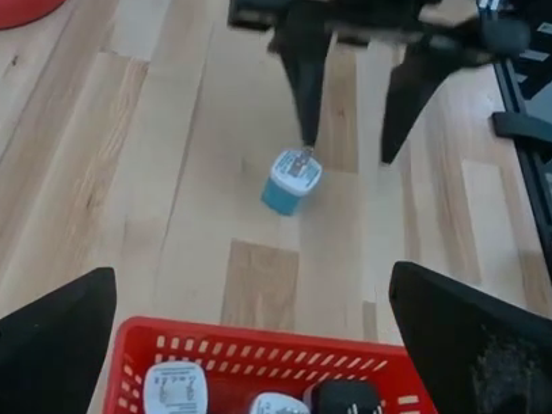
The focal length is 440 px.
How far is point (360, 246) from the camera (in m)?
0.304
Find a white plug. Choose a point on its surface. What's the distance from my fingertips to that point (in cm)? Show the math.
Where the fingertips would meet: at (259, 281), depth ≈ 11.0 cm
White plug: at (175, 383), depth ≈ 20.9 cm
Ahead = object depth - fingertip depth = 20.9 - 11.0 = 9.9 cm
Right of the fingertips ≈ -3.1 cm
Down from the fingertips ≈ 6.7 cm
Distance = √(ahead² + right² + down²) = √(9.9² + (-3.1)² + 6.7²) = 12.3 cm
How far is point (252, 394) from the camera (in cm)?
24.1
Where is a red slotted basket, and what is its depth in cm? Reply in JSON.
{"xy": [257, 361], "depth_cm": 22.4}
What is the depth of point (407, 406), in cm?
21.7
